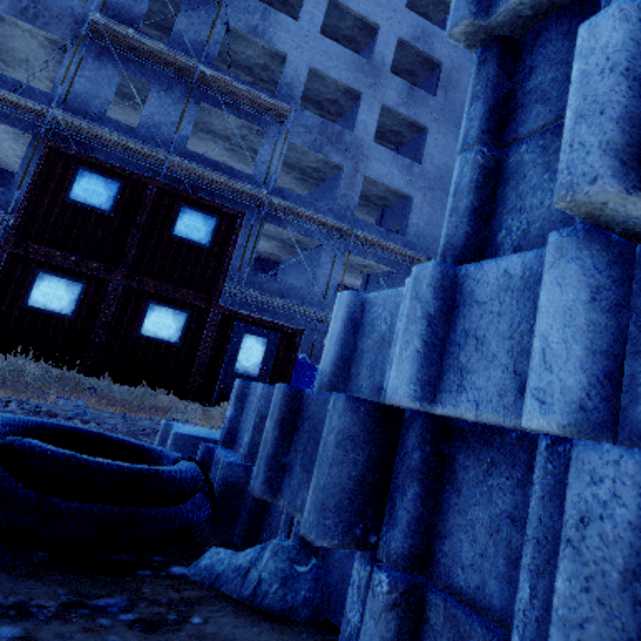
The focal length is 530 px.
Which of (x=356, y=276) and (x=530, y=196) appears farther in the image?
(x=356, y=276)

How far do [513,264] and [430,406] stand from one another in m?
0.40

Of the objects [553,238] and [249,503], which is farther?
[249,503]

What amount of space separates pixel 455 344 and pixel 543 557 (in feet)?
1.63

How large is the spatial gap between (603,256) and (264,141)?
78.2ft

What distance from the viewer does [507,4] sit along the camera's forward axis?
1395mm

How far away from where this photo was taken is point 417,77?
97.9 ft

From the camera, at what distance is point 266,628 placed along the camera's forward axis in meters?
1.56

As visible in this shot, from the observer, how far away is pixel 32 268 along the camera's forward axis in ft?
41.1

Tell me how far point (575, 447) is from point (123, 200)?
13.9m

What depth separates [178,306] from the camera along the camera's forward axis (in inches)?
540

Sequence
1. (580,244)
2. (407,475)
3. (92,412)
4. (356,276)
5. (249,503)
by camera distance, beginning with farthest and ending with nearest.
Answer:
(356,276) → (92,412) → (249,503) → (407,475) → (580,244)

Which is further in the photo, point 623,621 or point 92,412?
point 92,412

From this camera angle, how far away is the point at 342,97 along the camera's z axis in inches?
1060

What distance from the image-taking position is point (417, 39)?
87.6 ft

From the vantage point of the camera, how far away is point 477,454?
48.9 inches

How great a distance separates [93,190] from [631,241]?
1390 cm

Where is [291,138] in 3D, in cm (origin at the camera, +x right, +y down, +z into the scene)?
(-124, -833, 2372)

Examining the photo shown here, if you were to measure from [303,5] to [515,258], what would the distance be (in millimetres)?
27497

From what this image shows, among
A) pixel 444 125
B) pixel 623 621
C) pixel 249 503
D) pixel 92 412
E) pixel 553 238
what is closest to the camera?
pixel 623 621

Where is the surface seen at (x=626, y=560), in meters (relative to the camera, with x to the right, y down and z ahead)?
(0.43, 0.34, 0.75)

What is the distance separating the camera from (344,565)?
1.72 metres

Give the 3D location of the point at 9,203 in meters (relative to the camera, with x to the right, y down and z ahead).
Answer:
(-10.95, -4.24, 19.49)
